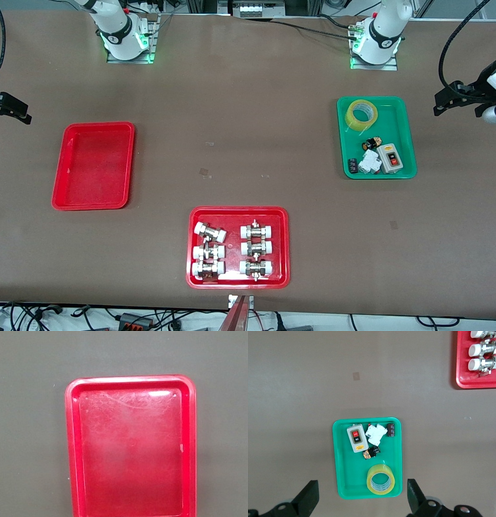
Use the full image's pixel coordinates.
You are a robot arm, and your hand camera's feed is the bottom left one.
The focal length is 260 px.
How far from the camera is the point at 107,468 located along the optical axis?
0.56 m

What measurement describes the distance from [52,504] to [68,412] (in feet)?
0.71

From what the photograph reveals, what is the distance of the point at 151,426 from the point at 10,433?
1.015ft

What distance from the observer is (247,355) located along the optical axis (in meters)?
0.53

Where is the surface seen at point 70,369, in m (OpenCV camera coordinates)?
(-0.114, -0.115, 0.553)

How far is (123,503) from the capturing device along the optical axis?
1.854 feet

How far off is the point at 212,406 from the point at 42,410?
14.44 inches

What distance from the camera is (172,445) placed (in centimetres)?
55.2

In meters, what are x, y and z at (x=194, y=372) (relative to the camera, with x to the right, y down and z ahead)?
(0.149, -0.108, 0.539)

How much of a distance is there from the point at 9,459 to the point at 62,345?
0.909 feet

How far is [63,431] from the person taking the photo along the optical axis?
1.843 feet

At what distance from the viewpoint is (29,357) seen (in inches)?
21.87

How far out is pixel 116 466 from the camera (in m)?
0.56

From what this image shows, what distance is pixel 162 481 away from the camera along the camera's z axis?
1.829 feet

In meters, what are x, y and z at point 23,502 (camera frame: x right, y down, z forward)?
(-0.229, 0.179, 0.577)

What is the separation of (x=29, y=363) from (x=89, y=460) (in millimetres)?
242

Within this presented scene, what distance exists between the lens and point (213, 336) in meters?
0.53

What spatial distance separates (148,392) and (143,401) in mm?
22
